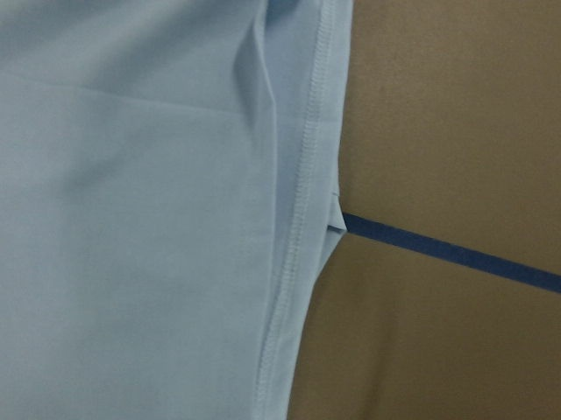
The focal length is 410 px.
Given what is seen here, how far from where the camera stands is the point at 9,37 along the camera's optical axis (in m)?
0.206

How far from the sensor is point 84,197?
0.203 m

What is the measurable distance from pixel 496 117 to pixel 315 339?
0.163 m

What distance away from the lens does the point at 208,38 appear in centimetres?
21.7

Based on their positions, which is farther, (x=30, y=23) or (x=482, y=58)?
(x=482, y=58)

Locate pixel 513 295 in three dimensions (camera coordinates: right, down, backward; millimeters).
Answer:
(129, 48, -226)

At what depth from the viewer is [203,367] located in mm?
203

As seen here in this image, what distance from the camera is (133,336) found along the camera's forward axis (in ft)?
0.655

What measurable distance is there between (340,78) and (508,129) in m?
0.103

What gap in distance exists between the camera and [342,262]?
217mm

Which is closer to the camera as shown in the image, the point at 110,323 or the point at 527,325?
the point at 110,323

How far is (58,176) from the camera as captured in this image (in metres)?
0.203

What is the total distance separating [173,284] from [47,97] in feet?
0.377

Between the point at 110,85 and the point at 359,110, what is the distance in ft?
0.436

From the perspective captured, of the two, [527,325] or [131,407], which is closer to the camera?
[131,407]

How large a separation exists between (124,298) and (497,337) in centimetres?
19.9

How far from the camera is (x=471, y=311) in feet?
0.729

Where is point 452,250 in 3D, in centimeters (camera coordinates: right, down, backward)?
(9.5, 2.3, -22.4)

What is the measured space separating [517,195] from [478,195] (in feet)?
0.079

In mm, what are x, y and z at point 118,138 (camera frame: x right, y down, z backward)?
(-83, -36, -208)

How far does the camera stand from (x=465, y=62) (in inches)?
9.21
